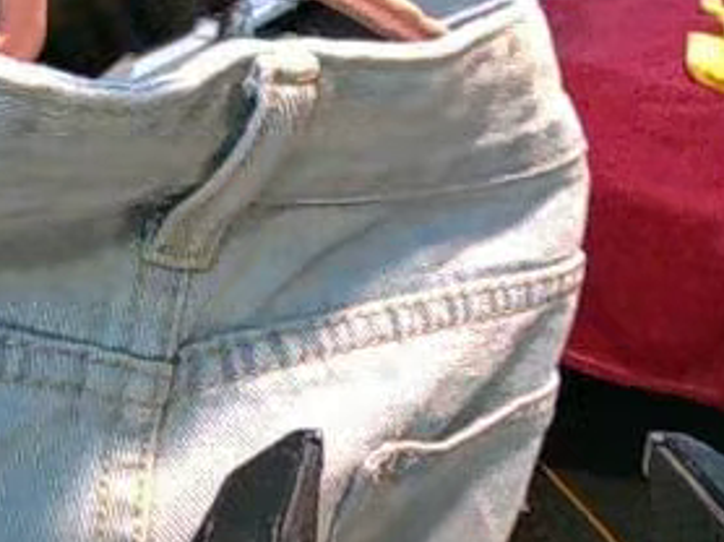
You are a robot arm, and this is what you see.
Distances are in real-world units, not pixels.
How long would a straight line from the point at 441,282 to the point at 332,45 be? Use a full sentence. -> The point at 441,282 and the point at 332,45 are 64 mm apart.
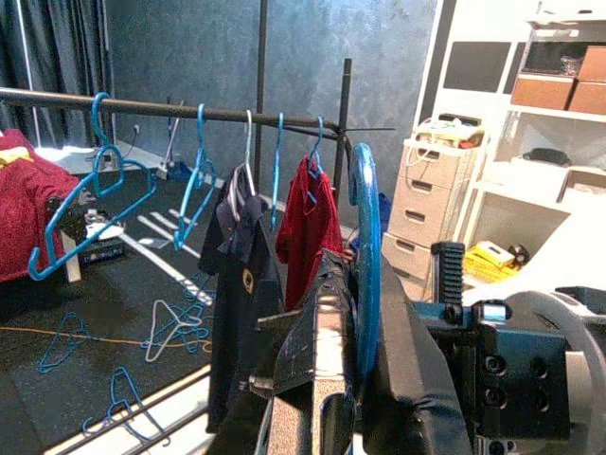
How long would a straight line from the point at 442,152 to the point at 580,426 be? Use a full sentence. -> The point at 442,152 and the point at 580,426 are 1461 mm apart.
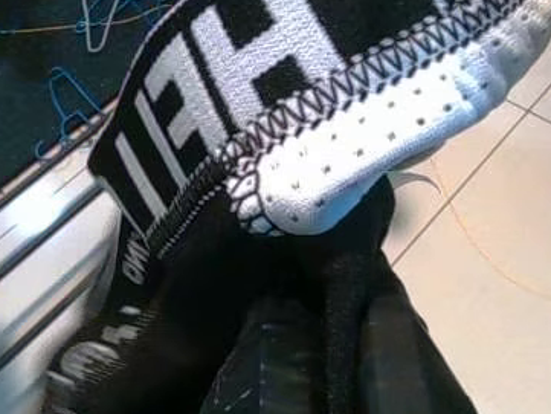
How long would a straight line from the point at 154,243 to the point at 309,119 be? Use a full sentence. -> The point at 154,243 and the point at 309,119 are 42 mm apart.
